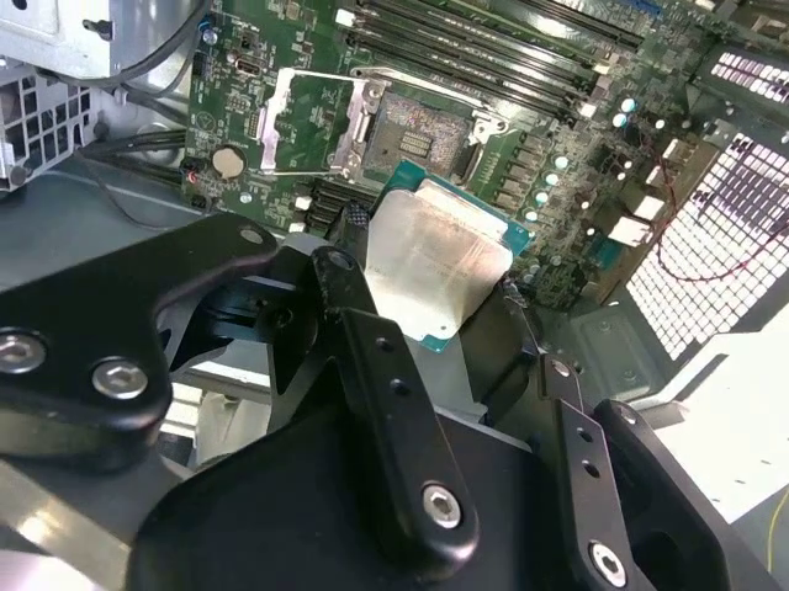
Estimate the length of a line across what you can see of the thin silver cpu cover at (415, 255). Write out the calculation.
True size ≈ 4.1 cm
Endpoints: (370, 230), (486, 295)
Size in the image = sqrt((486 - 370)^2 + (295 - 230)^2) = 133 px
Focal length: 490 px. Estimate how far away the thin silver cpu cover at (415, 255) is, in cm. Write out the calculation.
Depth = focal length * true size / size in the image = 490 * 4.1 / 133 = 15.1 cm
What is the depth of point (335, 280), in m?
0.10
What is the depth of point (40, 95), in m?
0.26
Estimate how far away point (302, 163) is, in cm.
32.5
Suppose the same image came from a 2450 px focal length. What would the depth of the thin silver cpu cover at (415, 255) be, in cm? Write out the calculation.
Depth = focal length * true size / size in the image = 2450 * 4.1 / 133 = 75.5 cm
